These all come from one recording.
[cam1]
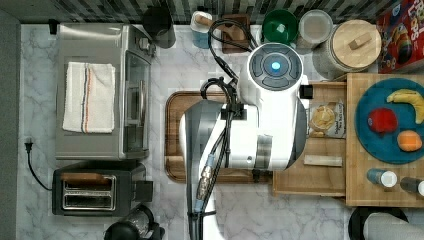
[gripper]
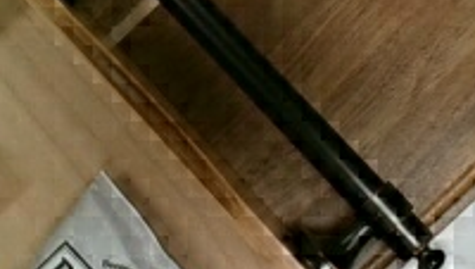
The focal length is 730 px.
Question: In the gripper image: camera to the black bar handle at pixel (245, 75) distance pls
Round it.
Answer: Its depth is about 39 cm.

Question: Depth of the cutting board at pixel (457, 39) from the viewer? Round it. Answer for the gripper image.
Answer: It's roughly 44 cm from the lens.

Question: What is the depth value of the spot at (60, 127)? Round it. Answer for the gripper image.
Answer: About 46 cm from the camera.

